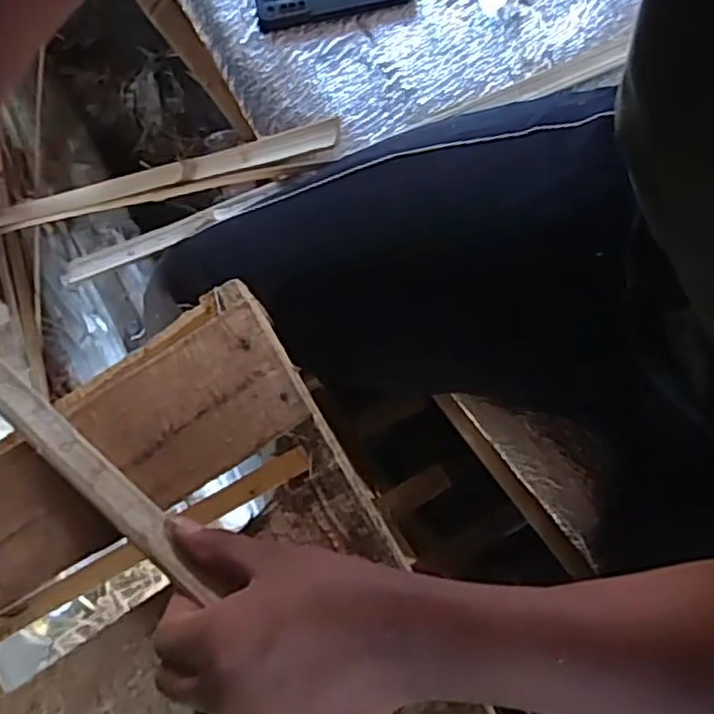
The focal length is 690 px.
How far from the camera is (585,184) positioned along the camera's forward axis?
446 millimetres

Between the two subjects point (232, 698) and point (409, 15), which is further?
point (409, 15)

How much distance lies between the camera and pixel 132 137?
1.216 m

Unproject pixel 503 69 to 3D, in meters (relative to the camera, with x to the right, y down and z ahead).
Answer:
(0.141, -0.275, 0.635)

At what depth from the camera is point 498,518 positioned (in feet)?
2.174

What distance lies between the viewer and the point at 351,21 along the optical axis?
0.659 meters

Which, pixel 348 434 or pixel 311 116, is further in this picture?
pixel 348 434

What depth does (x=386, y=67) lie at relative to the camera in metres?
0.647

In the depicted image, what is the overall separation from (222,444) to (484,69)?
0.442 meters

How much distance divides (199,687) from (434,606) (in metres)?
0.114

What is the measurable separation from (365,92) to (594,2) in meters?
0.242

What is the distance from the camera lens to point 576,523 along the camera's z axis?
0.584 metres

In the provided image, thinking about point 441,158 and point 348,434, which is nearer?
point 441,158

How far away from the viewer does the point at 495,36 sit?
642mm

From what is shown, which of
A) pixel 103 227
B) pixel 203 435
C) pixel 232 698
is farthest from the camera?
pixel 103 227

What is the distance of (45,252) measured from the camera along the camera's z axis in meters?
1.122

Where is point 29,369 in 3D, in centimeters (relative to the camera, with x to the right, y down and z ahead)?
(-50.8, 1.6, 108.6)

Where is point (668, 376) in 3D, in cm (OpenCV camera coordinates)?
(20.2, 1.1, 45.8)

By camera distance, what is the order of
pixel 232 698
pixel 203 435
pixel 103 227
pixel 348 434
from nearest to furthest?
pixel 232 698, pixel 203 435, pixel 348 434, pixel 103 227

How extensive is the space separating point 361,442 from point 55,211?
56.6cm

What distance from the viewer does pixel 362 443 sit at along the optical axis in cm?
70.8

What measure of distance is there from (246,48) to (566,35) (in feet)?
1.030

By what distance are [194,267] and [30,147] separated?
2.458 ft
